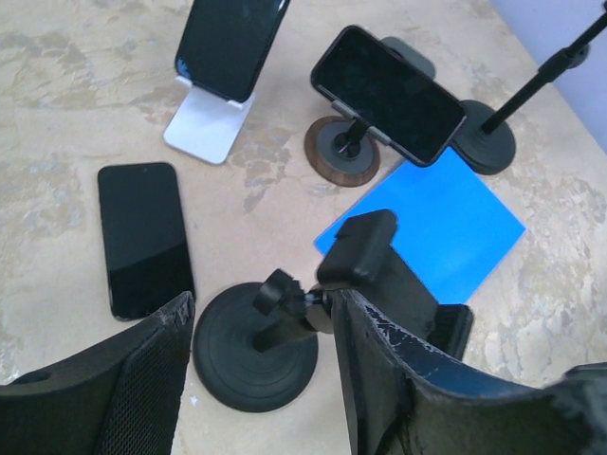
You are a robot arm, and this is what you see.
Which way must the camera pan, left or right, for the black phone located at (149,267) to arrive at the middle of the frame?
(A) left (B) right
A
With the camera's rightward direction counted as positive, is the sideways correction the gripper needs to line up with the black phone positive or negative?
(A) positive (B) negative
B
